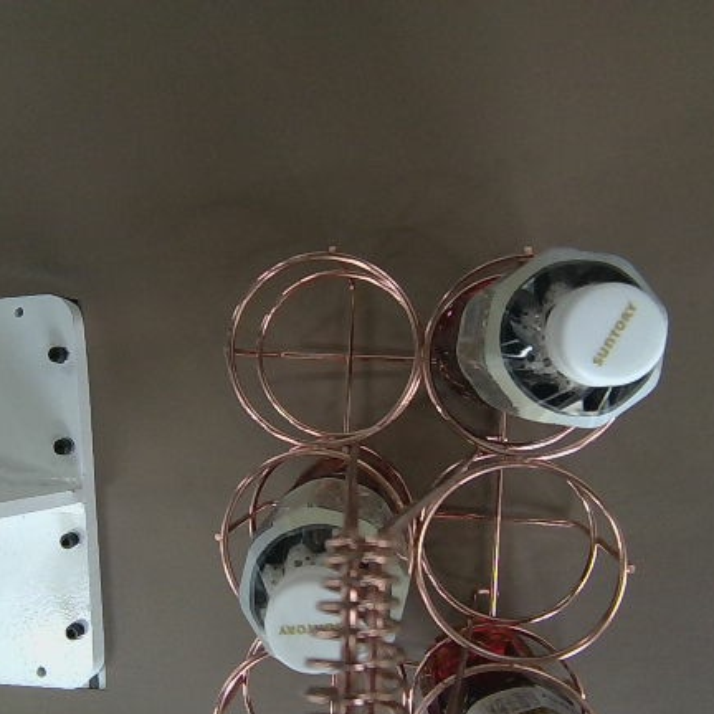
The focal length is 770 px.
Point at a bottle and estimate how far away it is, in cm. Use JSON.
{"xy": [562, 337], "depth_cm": 26.5}
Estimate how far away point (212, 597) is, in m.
0.485
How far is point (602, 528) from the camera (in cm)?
42.6
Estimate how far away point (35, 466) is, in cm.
49.5
